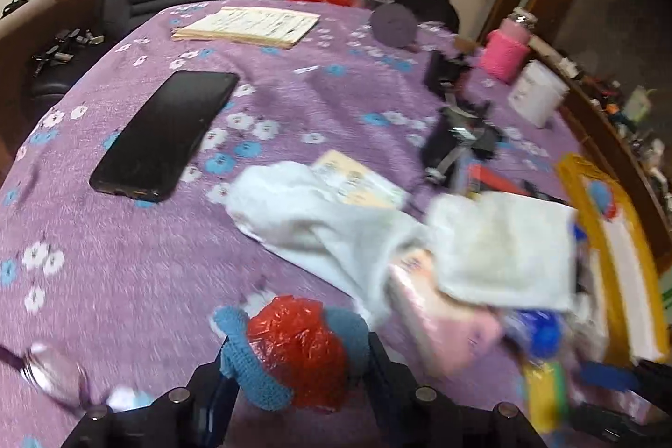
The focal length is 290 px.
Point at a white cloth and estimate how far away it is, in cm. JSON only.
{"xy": [281, 205], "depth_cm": 14.6}
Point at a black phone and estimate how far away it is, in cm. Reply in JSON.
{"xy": [146, 159], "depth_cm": 18.4}
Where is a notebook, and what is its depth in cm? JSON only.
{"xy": [265, 26], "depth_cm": 33.4}
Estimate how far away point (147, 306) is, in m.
0.15
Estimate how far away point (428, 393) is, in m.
0.07
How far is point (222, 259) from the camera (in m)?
0.17
